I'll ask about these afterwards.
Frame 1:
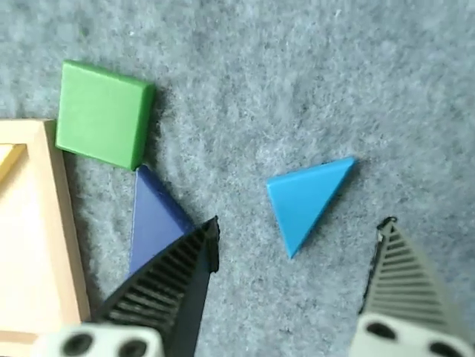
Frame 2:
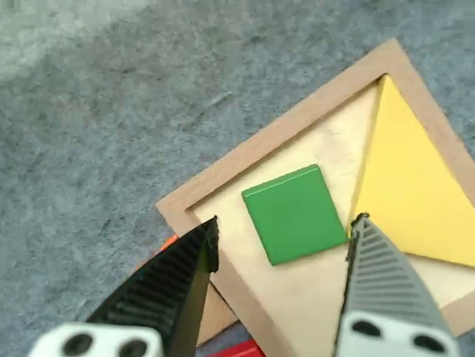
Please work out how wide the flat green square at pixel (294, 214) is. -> 1.3 in
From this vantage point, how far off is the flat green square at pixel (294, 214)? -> 5.6 in
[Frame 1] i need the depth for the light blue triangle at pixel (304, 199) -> 5.0 in
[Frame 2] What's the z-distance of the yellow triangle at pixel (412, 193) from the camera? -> 5.4 in
